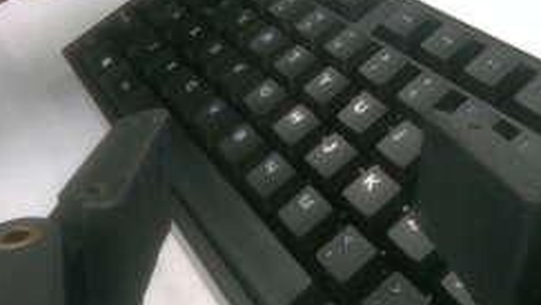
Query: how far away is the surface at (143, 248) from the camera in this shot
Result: 3.1 in
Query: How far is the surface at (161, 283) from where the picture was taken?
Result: 6.8 in
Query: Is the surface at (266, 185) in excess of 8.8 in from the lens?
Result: No
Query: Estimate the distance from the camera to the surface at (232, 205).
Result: 6.4 in
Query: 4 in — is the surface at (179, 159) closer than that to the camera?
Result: No
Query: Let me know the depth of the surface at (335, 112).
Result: 6.9 in
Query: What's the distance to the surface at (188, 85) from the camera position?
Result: 7.9 in
